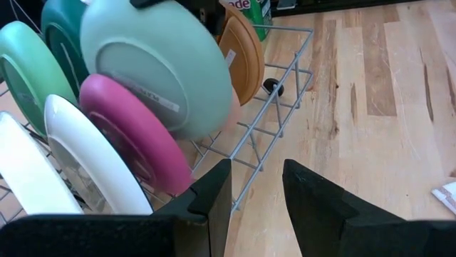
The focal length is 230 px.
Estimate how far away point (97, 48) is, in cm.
24.3
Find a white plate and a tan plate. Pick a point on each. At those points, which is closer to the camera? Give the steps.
White plate: at (43, 195), depth ≈ 17.4 cm
Tan plate: at (239, 43), depth ≈ 33.6 cm
Depths: 17.4 < 33.6
Closer: white plate
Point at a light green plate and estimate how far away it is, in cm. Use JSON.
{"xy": [33, 76], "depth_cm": 35.0}
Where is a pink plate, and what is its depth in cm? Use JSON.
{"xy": [141, 140], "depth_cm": 23.8}
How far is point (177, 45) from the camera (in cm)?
22.2
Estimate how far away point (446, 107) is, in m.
0.38
